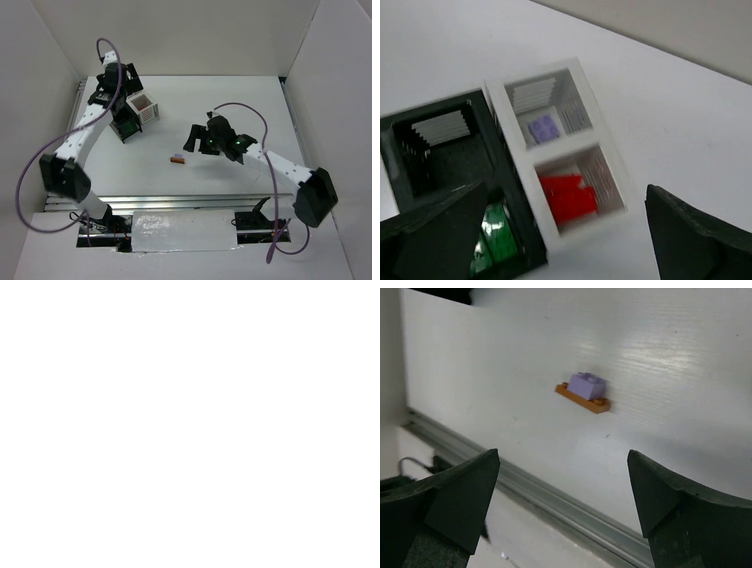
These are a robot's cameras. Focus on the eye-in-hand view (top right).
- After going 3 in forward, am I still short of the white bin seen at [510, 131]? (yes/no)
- Yes
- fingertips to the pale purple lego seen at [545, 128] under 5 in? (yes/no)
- No
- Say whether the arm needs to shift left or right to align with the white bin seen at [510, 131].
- Left
